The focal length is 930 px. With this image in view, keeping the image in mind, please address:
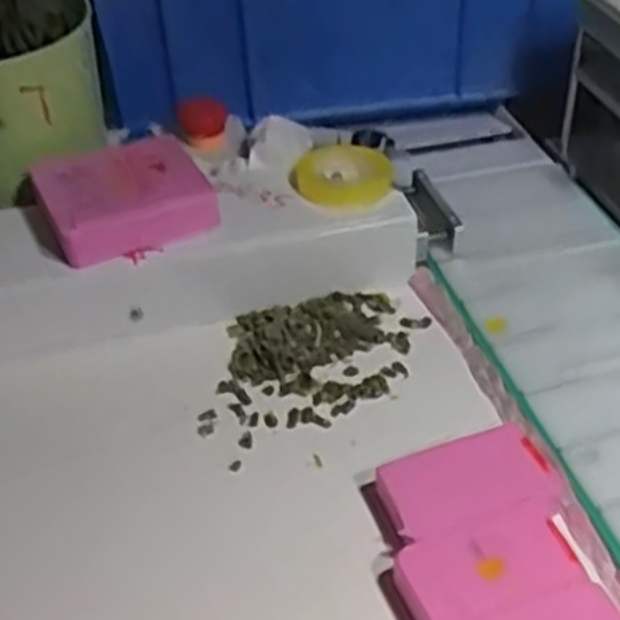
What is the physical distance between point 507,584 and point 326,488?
0.358ft

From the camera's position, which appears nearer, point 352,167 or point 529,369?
point 529,369

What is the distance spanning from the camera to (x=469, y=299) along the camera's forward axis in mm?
498

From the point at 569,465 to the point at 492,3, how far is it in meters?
0.369

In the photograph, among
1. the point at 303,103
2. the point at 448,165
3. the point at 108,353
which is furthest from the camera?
the point at 303,103

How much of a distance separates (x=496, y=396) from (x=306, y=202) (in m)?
0.146

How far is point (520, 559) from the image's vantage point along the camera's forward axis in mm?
348

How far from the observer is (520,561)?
13.67 inches

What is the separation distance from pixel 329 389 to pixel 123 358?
11.5cm

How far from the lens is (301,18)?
0.635 m

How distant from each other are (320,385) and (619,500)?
0.155m

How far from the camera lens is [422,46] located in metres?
0.668

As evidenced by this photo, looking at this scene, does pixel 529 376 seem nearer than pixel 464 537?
No

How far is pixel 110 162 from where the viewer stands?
50.3cm

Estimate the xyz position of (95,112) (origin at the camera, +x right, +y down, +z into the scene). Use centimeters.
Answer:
(-12.3, -11.2, 58.0)

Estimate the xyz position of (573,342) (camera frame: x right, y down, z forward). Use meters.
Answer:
(0.134, 0.016, 0.465)

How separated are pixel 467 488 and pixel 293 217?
187 mm

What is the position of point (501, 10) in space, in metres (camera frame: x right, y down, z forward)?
(0.131, -0.202, 0.653)

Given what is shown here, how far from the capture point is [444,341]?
0.474 m

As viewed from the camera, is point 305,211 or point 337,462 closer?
point 337,462

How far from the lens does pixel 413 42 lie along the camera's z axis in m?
0.664

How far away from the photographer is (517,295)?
0.499m

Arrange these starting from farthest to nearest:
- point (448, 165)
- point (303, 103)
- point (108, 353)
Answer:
point (303, 103) > point (448, 165) > point (108, 353)
